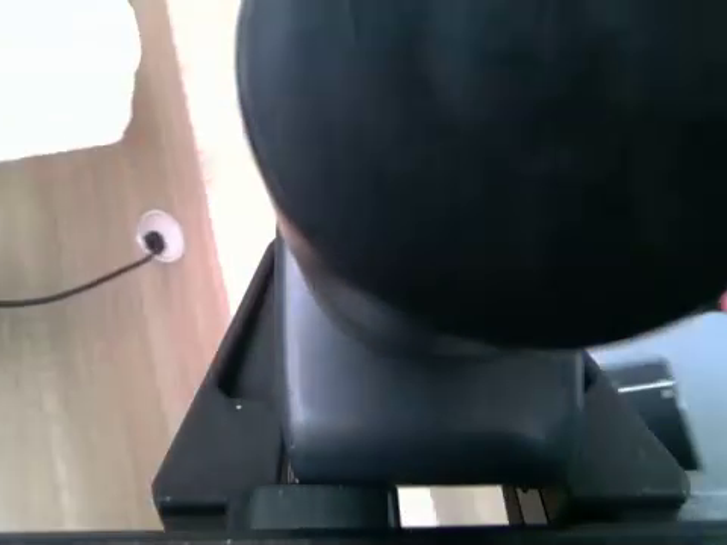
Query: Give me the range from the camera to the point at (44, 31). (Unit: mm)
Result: 416 millimetres
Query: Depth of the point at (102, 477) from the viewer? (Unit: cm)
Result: 38.6 centimetres
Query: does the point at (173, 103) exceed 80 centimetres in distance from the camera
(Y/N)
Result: N
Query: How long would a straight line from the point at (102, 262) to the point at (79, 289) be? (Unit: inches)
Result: 1.5 inches
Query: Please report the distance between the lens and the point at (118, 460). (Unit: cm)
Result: 40.0 centimetres
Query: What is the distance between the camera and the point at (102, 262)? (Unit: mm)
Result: 435 millimetres
